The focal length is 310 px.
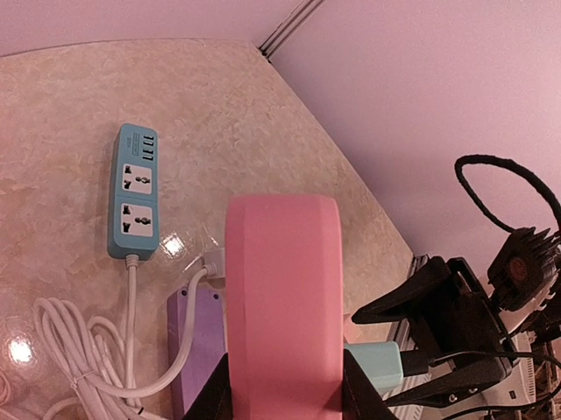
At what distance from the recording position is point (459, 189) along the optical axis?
69.2 cm

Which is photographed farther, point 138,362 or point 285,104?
point 285,104

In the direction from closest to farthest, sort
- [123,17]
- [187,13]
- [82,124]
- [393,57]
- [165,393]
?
[165,393]
[82,124]
[123,17]
[187,13]
[393,57]

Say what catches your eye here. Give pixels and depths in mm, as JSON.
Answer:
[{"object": "blue power strip", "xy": [134, 192], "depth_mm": 299}]

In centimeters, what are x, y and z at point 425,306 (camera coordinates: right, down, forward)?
(11.1, 7.4, 21.4)

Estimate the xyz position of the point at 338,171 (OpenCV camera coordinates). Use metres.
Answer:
(0.128, -0.086, 0.684)

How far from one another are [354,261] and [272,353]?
0.507 meters

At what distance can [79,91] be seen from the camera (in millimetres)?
331

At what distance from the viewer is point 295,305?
7.5cm

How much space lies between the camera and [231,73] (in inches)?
23.38

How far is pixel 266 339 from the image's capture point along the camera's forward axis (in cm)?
7.3

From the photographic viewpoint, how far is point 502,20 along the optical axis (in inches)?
18.87

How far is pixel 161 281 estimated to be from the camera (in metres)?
0.306

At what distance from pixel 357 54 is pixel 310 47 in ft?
0.436

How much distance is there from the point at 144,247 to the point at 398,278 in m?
0.543

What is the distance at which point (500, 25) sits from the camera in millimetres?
487

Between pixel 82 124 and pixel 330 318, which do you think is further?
pixel 82 124

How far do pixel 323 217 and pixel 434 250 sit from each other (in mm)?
824
